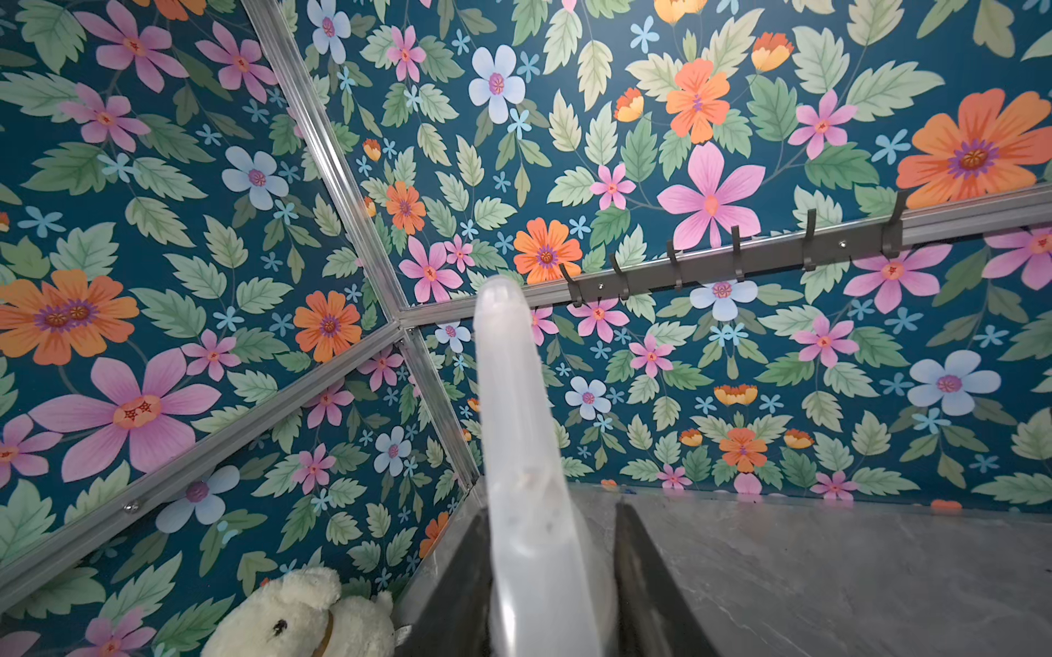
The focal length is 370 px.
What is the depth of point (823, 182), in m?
0.428
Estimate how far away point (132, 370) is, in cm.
42.7
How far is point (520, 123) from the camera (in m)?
0.529
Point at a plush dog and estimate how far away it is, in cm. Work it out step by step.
Position in the image: (293, 619)
Opposite edges: (230, 612), (390, 612)
Size in pixels = 390 - 230 = 160 px
Physical size ≈ 21.1 cm
Depth = focal length × physical size / size in pixels = 370 × 21.1 / 160 = 48.8 cm
